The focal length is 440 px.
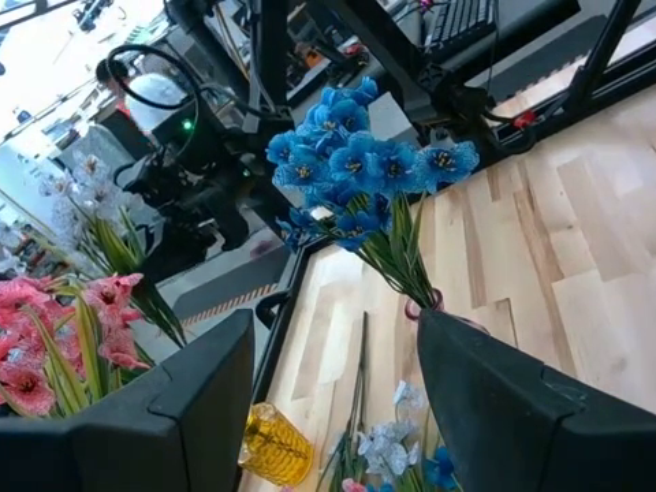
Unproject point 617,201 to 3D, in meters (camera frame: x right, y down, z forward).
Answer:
(0.312, -0.048, 0.498)

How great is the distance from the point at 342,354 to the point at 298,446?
0.14m

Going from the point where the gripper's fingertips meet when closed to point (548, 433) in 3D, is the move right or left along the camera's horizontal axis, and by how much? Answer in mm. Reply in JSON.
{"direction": "right", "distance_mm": 27}

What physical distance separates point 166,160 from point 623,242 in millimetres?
470

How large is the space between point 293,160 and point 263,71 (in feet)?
1.03

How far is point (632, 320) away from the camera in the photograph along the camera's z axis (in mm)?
396

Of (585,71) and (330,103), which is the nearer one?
(330,103)

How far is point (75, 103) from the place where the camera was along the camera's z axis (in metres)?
5.03

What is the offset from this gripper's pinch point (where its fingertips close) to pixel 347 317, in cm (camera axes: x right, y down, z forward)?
(2.6, 8.6, 54.7)

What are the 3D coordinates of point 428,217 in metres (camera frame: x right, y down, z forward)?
(0.158, -0.044, 0.715)

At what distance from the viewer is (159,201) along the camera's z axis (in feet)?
1.44

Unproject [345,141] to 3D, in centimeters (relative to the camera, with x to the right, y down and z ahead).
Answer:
(1.0, -6.2, 26.6)

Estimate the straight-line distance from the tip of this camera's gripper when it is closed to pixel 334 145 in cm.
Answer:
17.4

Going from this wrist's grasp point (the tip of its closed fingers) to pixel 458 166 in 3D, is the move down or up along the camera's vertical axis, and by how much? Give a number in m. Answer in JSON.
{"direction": "up", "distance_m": 0.062}

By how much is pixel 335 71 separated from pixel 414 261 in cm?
89.4

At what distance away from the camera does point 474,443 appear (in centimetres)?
8.0

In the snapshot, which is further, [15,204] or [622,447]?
[15,204]

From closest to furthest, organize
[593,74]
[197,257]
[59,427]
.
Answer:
[59,427]
[197,257]
[593,74]

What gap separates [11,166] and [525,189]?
5536 mm

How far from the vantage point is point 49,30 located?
179.80 inches

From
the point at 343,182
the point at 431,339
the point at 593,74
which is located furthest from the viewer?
the point at 593,74

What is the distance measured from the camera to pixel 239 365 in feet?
0.28

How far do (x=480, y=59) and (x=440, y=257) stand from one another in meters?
0.53

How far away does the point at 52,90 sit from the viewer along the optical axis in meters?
4.74

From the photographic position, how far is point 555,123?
25.83 inches

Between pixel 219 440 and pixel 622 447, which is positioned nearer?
pixel 622 447

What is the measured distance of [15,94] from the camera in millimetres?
4491
